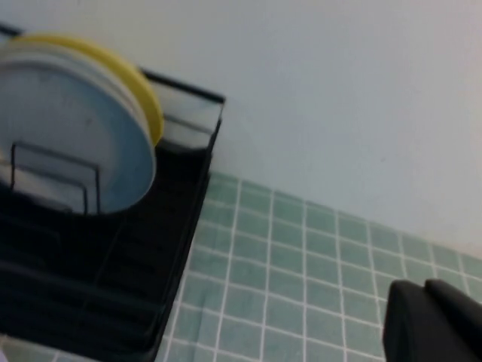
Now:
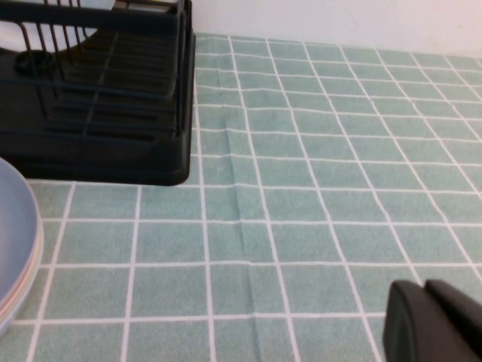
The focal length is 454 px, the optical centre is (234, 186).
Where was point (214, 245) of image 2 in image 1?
out of view
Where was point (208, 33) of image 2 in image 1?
[224, 173]
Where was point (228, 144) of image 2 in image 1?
[199, 329]
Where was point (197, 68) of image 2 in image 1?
[201, 221]
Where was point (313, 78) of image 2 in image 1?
[300, 253]
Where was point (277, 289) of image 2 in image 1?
out of view
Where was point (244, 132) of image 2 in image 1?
[217, 314]
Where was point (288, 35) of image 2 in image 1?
[294, 191]
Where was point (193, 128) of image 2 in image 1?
[175, 302]
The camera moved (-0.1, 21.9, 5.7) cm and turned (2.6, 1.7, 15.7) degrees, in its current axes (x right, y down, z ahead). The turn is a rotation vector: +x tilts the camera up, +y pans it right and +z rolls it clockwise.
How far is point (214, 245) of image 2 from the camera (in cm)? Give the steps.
Match in image 1: out of view, so can't triangulate
Depth by eye ≈ 32.7 cm
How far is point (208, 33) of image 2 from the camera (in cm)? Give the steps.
Match in image 1: (224, 173)
Lens distortion: small
Corrected for the turn = (224, 173) rotated by (-2.6, -1.7, -15.7) degrees = (210, 198)
Shift in y = 198 - 33 = 165 px
Pixels from centre = 198 - 186 = 12 px
Depth = (focal length * move down - pixels from centre * move ahead) / shift = (454 * 21.9 - 12 * 5.7) / 165 = (9942.6 - 68.4) / 165 = 9874.2 / 165 = 59.8 cm
